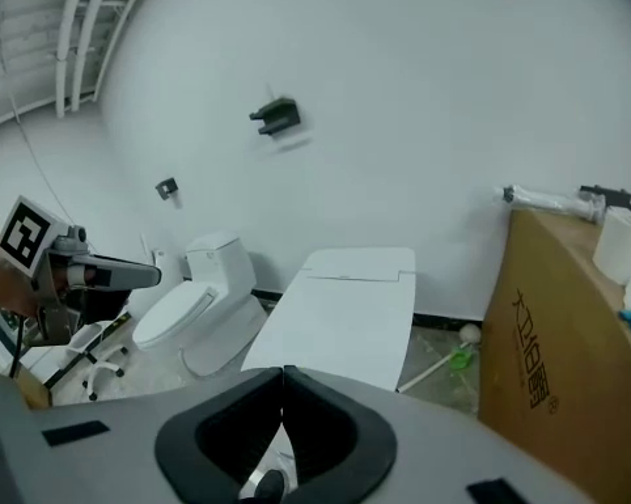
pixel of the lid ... [341, 313]
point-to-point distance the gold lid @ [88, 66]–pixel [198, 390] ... Not in frame.
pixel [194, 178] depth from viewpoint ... 45.0 inches.
